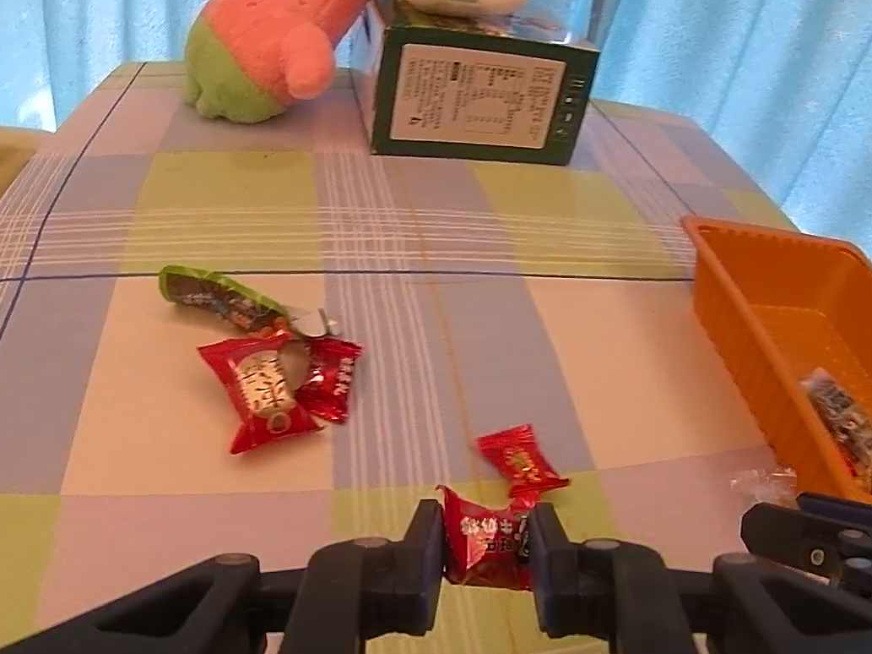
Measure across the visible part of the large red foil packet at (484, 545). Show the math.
Real size ≈ 1.8 cm
Endpoints: (481, 586), (487, 507)
Size in pixels = √((487 − 481)² + (586 − 507)²) = 79 px
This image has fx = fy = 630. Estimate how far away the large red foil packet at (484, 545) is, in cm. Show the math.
Distance from the camera = focal length × real size / size in pixels = 630 × 1.8 / 79 = 14.4 cm
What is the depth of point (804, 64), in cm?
80.8
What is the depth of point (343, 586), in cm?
8.5
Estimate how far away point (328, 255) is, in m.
0.444
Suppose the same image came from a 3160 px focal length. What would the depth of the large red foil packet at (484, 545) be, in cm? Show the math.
Distance from the camera = focal length × real size / size in pixels = 3160 × 1.8 / 79 = 72.0 cm
